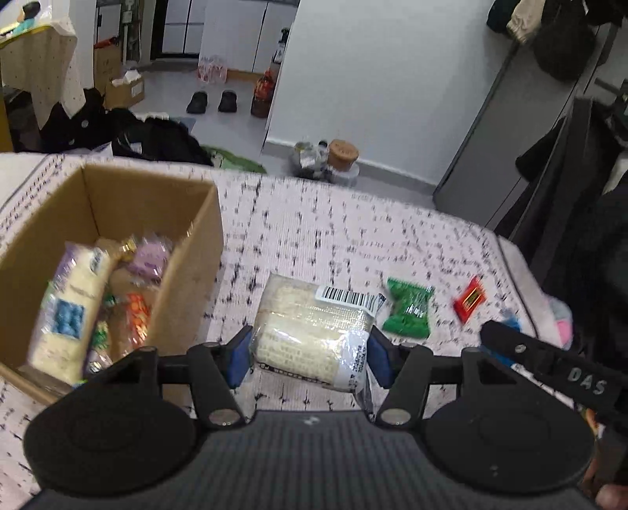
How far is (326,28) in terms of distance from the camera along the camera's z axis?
878 millimetres

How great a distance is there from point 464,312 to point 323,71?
1127 mm

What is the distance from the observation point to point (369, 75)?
103.1 cm

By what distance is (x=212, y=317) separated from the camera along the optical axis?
0.254 metres

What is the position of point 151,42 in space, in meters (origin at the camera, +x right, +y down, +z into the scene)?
(-1.585, -2.190, 1.960)

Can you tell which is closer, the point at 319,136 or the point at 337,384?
the point at 337,384

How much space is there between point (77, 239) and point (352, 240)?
12.52 inches

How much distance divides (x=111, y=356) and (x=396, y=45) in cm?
130.6

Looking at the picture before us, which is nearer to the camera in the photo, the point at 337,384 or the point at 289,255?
the point at 337,384

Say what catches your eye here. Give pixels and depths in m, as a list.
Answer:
- red candy bar (469, 300): 0.312 m
- green packet (408, 314): 0.276 m
- open cardboard box (196, 251): 0.196 m

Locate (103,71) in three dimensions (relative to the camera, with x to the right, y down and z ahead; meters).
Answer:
(-1.238, -1.145, 1.130)

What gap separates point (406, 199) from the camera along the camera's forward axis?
137.8cm

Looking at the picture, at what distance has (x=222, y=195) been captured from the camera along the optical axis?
36.0cm

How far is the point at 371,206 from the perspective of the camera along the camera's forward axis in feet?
1.319

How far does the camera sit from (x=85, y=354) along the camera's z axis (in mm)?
160

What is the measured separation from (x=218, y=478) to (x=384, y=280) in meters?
0.300

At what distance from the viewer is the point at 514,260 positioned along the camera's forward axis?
1.306ft
